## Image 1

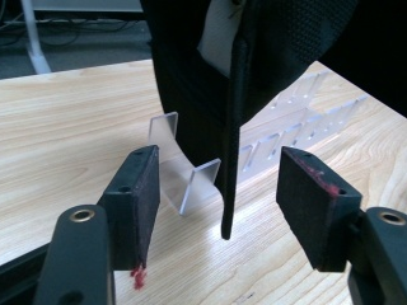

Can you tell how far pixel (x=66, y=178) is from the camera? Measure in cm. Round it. 26 cm.
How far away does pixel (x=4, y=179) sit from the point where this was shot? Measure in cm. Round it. 24 cm.
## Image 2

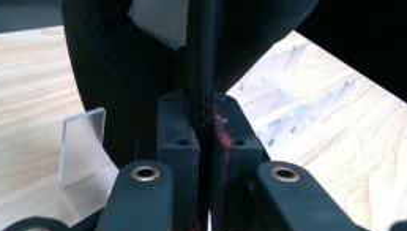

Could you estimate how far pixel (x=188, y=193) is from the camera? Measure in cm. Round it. 8 cm.
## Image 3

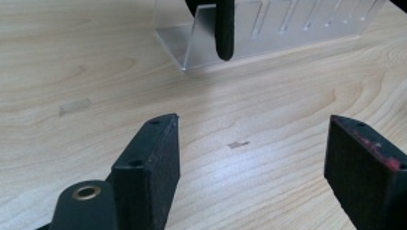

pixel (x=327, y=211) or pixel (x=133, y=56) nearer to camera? Pixel (x=327, y=211).
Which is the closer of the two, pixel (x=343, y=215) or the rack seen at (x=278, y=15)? Pixel (x=343, y=215).
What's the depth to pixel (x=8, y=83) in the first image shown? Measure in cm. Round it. 33 cm.
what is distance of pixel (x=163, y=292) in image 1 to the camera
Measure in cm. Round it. 21 cm.
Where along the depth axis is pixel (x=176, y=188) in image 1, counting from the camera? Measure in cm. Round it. 28 cm.
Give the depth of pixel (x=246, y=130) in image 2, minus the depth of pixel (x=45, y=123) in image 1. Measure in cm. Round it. -21 cm.
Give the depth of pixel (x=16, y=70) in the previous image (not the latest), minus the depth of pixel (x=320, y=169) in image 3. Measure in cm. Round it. 6 cm.
